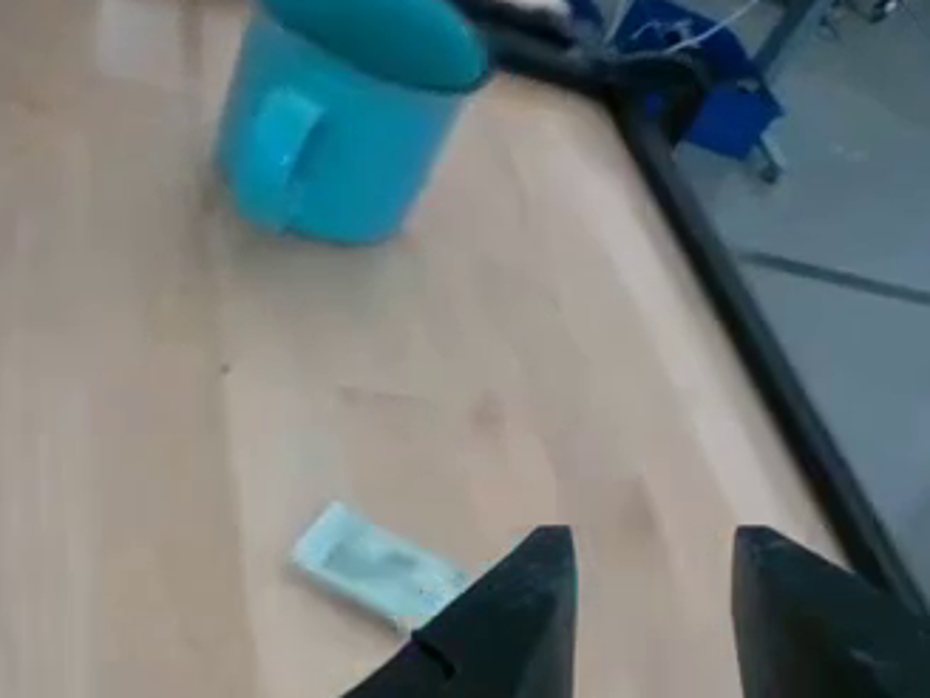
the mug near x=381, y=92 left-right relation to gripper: left
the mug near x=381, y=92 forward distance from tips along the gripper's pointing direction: 295 mm
